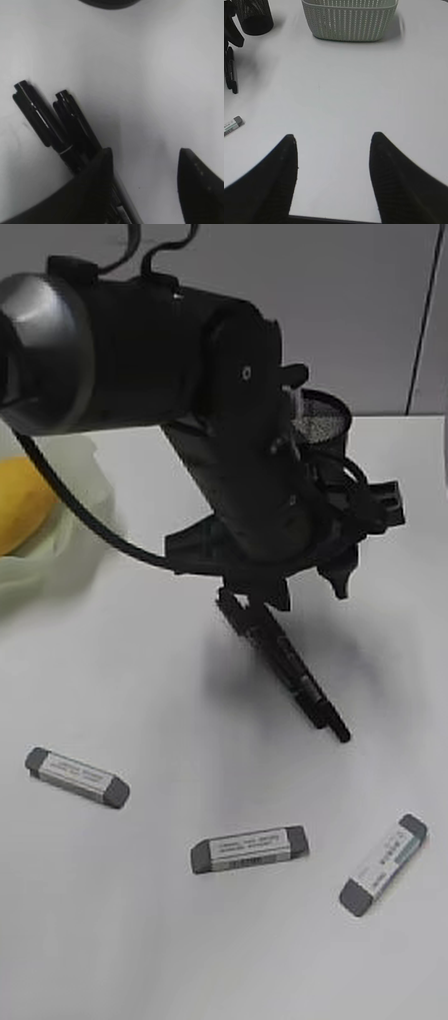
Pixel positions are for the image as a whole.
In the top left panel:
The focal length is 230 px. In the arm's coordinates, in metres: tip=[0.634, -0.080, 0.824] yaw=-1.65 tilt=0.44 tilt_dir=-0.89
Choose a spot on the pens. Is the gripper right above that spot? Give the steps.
Pens: pixel (71, 123)
Spot straight below the gripper: (122, 147)
Gap right in the image ≈ -0.036 m
Gap up in the image ≈ 0.019 m
Image right, in the arm's axes = (cos(yaw), sin(yaw)) = (cos(-1.65), sin(-1.65)) = (-0.079, -0.997)
Image up, in the arm's axes = (-sin(yaw), cos(yaw)) = (0.997, -0.079)
Move = gap right × image right + gap up × image up = -0.036 × (-0.079, -0.997) + 0.019 × (0.997, -0.079) = (0.022, 0.034) m
Target = tip + move = (0.634, -0.080) + (0.022, 0.034) = (0.656, -0.046) m
Length of the move = √(0.022² + 0.034²) = 0.040 m
Lined up (within 0.02 m)? 0.040 ≥ 0.02, so no
